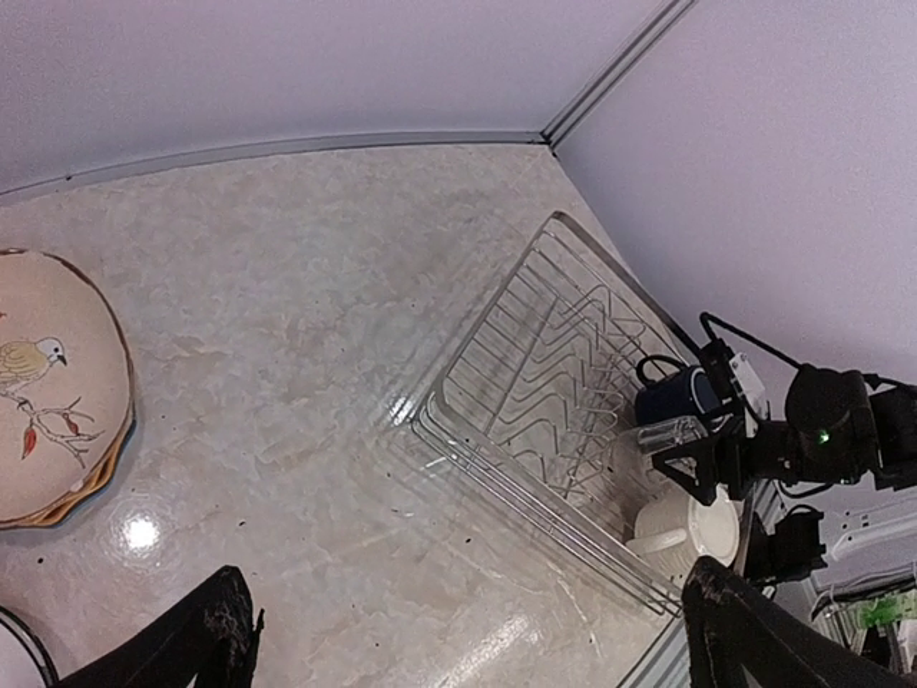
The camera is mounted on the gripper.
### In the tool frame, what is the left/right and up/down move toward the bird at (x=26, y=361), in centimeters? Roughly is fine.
left: 30 centimeters, down: 4 centimeters

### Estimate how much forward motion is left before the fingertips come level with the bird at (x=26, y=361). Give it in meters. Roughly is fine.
~0.17 meters

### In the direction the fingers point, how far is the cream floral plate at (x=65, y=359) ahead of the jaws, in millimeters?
~190 millimeters

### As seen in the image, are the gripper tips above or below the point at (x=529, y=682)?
above

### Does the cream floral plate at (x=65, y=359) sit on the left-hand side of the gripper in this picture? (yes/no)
yes

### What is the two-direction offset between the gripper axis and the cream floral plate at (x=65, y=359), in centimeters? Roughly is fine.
left: 28 centimeters, down: 5 centimeters

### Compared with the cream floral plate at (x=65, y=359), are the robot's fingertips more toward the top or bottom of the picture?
bottom

